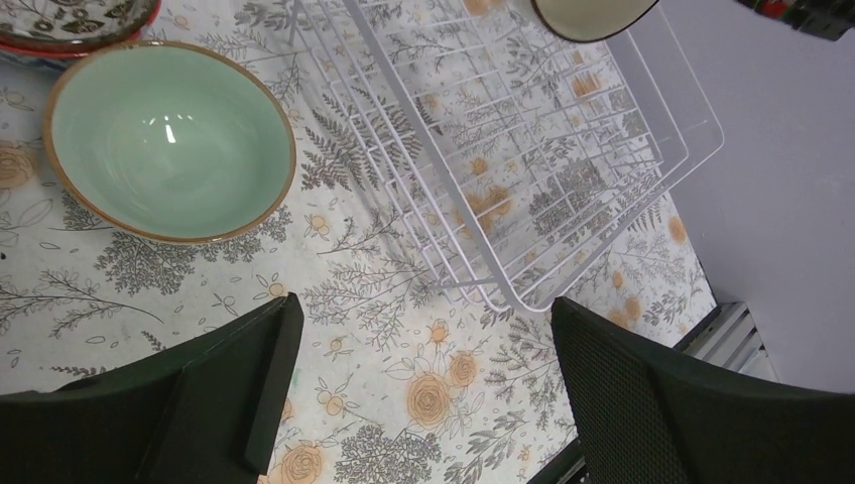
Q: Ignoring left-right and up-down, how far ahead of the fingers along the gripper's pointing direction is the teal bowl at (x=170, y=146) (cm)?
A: About 15.1 cm.
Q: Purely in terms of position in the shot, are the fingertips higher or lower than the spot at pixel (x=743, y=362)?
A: Higher.
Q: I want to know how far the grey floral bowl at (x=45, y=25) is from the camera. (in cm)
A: About 24.8 cm.
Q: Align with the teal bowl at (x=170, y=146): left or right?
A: Left.
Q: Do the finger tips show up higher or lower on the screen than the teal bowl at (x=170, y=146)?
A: Lower.
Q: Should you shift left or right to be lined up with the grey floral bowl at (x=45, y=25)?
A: Left.
